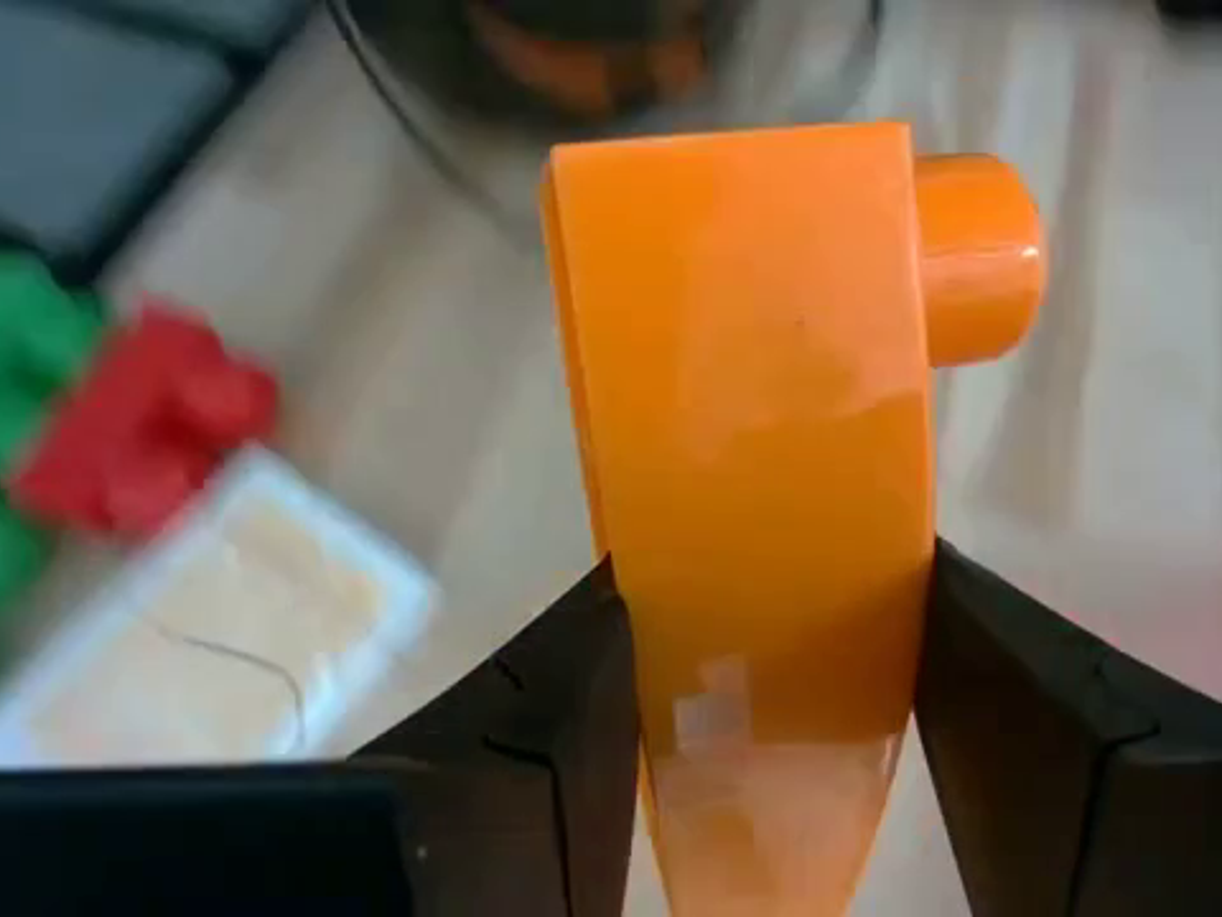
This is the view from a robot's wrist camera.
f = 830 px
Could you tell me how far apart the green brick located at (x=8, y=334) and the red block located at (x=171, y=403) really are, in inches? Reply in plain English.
That's roughly 2.0 inches.

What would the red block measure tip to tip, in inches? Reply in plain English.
Around 2.3 inches long.

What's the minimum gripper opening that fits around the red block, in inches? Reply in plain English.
1.6 inches

